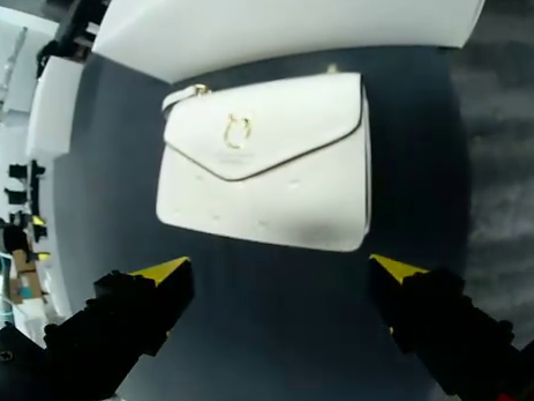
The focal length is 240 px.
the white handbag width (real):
12.6 centimeters
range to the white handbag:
17.7 centimeters
